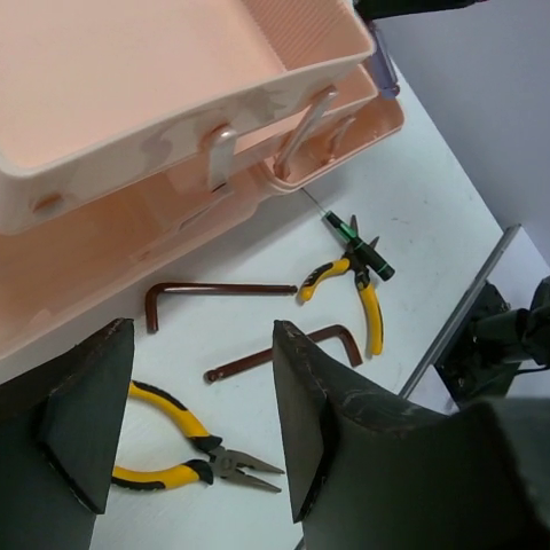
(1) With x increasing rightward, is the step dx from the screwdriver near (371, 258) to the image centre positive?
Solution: no
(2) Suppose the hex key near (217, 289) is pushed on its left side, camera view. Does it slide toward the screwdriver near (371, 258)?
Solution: yes
